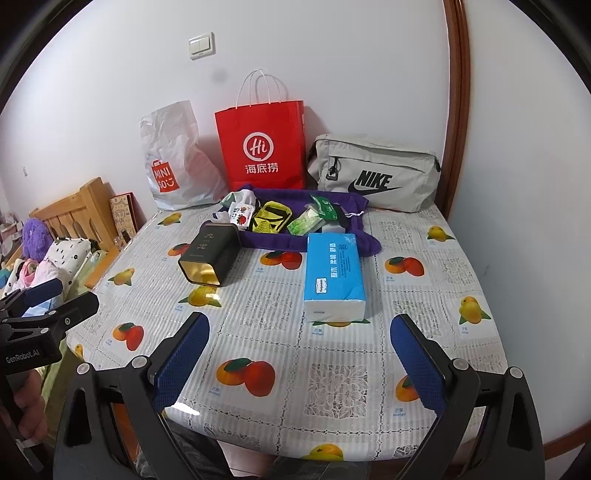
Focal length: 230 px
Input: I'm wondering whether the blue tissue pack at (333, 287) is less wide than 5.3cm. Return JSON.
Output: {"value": false}
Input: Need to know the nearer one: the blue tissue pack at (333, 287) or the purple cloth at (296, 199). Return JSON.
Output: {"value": "blue tissue pack"}
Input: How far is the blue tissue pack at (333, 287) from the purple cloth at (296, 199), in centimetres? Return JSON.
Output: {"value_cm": 35.9}
